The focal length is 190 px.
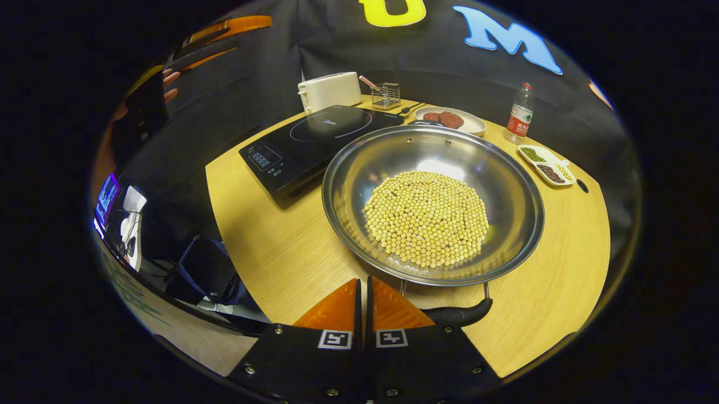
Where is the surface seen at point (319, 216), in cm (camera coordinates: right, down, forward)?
(-5.8, 2.3, 26.2)

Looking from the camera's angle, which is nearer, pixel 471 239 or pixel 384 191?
pixel 471 239

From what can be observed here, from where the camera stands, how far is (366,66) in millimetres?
601

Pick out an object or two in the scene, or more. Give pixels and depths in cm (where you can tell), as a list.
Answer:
- small wire basket (386, 95)
- water bottle (521, 113)
- little divided dish (547, 165)
- white toaster (330, 90): 49.0 cm
- round wooden table (269, 242): 23.6 cm

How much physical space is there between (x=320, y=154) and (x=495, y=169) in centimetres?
28.5

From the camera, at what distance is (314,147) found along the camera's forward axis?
1.029 ft

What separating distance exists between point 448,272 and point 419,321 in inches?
4.19

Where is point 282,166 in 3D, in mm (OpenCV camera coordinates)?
(-127, -66, 280)

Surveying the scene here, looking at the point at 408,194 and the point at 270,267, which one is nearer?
the point at 270,267

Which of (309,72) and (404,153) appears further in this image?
(309,72)

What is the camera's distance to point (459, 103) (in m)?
0.50

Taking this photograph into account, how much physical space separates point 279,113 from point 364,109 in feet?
2.79

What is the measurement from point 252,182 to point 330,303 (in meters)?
0.34

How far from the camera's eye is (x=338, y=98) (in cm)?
53.5

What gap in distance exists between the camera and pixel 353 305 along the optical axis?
0.315ft

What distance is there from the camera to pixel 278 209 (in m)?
0.28

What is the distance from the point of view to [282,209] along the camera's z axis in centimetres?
27.8

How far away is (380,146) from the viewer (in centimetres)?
27.3
